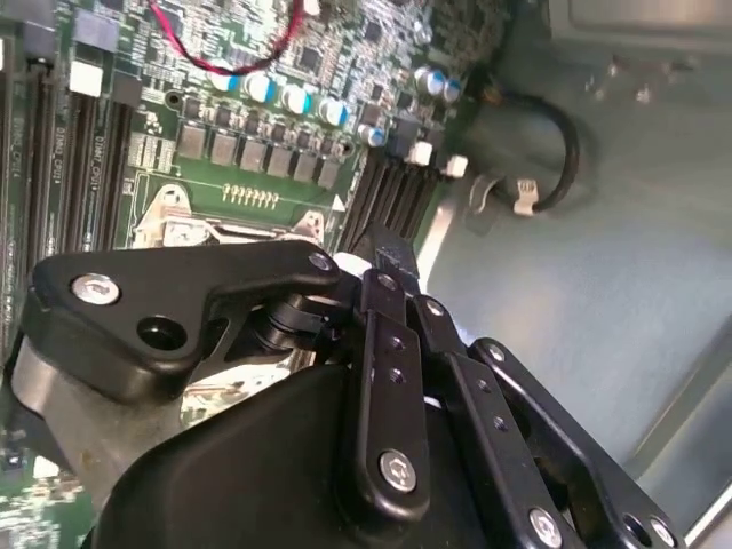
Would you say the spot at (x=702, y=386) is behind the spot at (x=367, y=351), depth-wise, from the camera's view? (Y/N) Y
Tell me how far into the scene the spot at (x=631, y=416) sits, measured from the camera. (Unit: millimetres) 144
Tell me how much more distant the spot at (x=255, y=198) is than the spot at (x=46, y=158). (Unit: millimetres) 40
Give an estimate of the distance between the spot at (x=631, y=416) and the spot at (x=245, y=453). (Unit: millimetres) 132
